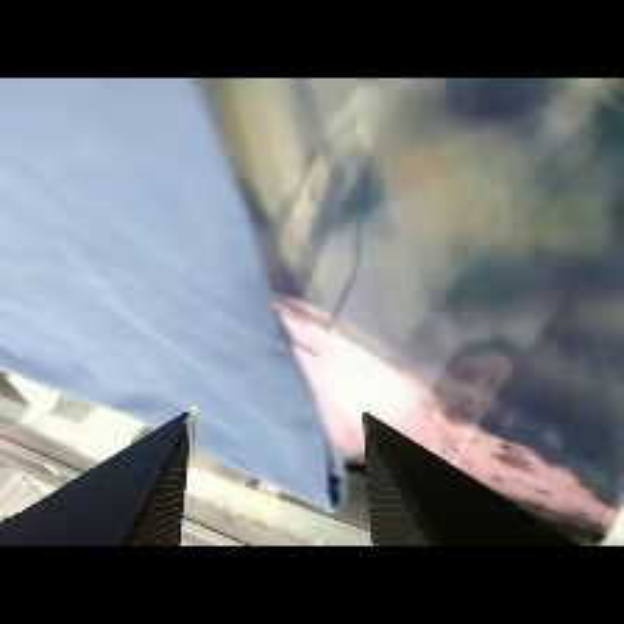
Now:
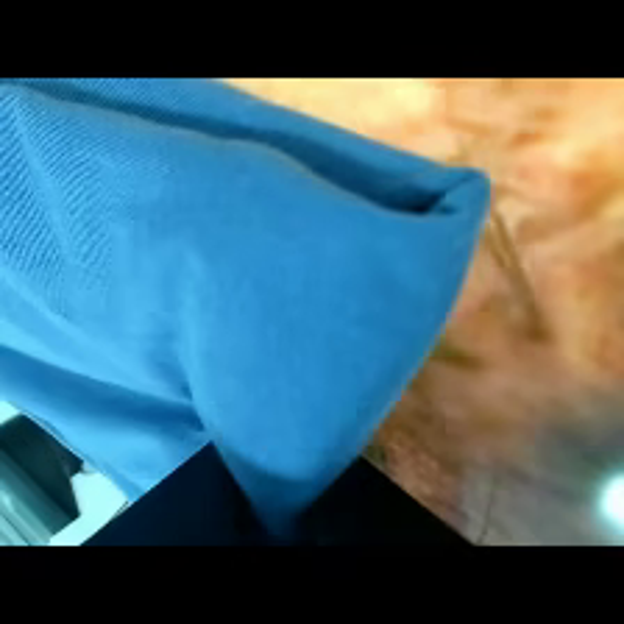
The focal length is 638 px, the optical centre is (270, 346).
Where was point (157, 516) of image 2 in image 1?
on the gripper
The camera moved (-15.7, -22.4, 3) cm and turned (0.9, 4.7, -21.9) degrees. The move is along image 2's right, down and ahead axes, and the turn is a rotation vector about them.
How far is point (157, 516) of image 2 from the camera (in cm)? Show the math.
In image 1: it moves with the camera, so can't triangulate
Depth by eye ≈ 13.0 cm
